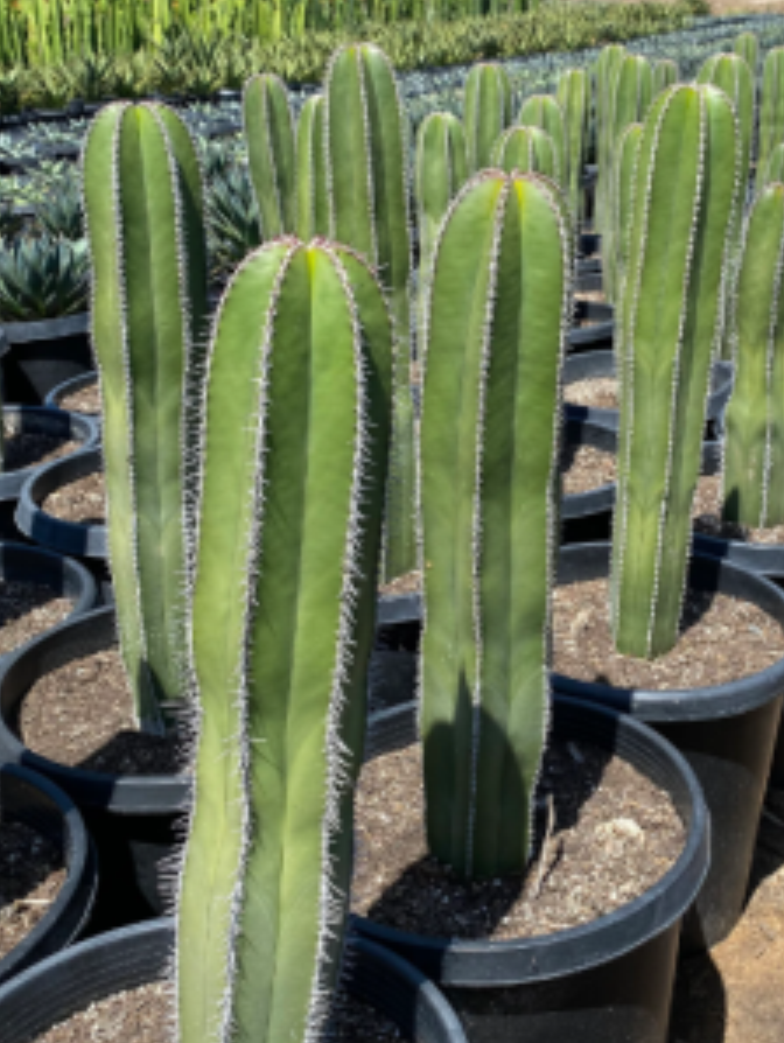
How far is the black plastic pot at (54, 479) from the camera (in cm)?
279.1
